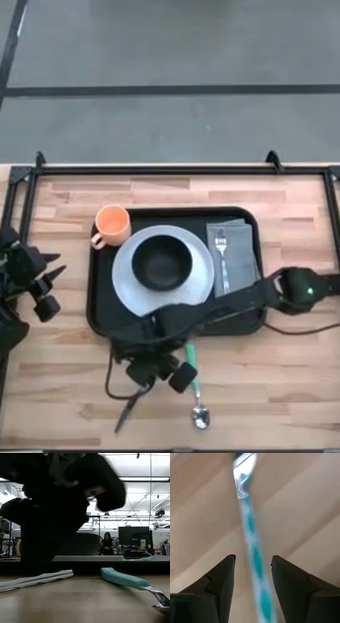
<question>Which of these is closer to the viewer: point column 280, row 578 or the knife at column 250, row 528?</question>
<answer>point column 280, row 578</answer>
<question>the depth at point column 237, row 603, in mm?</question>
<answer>Close to 131 millimetres.</answer>
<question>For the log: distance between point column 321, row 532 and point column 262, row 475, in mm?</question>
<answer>68 millimetres or so.</answer>
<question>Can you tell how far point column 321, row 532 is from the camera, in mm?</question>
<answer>132 millimetres or so.</answer>
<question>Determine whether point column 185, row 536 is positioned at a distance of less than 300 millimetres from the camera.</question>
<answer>Yes</answer>
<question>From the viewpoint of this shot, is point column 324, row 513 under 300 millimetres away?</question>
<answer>Yes</answer>
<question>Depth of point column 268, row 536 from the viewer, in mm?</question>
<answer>It's about 130 millimetres away.</answer>
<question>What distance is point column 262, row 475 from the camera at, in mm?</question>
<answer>Looks like 128 millimetres.</answer>
